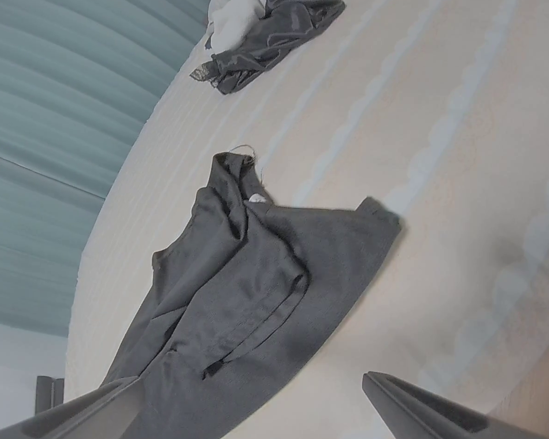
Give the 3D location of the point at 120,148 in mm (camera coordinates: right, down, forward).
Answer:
(-986, -500, 1379)

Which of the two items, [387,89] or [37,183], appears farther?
[37,183]

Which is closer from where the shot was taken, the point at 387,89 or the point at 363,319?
the point at 363,319

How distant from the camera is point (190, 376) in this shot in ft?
0.570

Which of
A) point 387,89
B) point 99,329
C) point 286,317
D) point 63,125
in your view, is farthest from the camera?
point 63,125

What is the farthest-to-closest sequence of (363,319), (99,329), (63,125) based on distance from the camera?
1. (63,125)
2. (99,329)
3. (363,319)

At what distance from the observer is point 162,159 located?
532 millimetres

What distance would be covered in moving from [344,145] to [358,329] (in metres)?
0.136

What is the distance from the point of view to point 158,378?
202 mm

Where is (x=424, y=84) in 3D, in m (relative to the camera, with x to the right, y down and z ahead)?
(0.113, -0.103, 0.158)

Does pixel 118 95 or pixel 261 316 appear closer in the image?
pixel 261 316

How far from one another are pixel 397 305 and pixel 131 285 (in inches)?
16.76

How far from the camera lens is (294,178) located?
0.212m

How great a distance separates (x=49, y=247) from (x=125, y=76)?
133.6 cm

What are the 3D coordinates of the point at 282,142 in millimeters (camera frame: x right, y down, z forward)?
(9, -78, 244)

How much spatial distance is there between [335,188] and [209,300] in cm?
13.7

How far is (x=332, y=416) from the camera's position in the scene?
0.347 feet

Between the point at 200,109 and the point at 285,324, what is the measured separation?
481 mm

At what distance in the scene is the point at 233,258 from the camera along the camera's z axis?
0.198 meters

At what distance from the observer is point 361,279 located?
0.128 meters

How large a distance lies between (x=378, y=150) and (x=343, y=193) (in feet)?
0.130

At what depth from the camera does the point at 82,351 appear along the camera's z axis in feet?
1.736

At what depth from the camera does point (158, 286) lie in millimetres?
268
